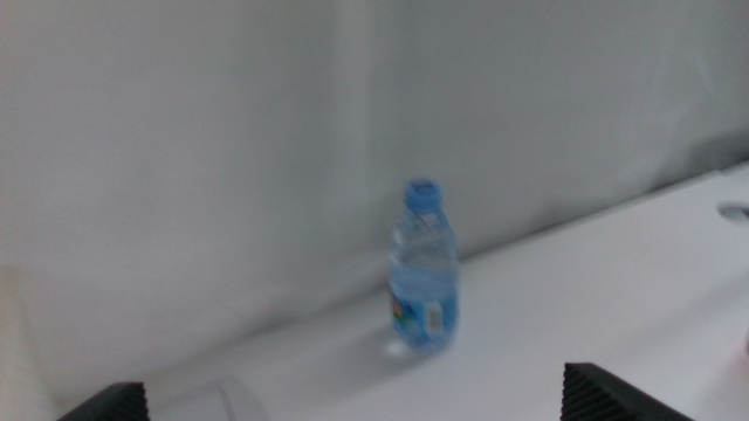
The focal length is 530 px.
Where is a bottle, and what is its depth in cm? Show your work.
Location: (425, 269)
Edge pixels: (423, 179), (423, 349)
Apparent size = 349 - 179 = 170 px
Physical size ≈ 14.4 cm
Distance from the camera = focal length × physical size / apparent size = 530 × 14.4 / 170 = 44.9 cm
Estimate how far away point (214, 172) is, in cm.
41.8
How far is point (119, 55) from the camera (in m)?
0.347
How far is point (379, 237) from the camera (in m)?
0.548
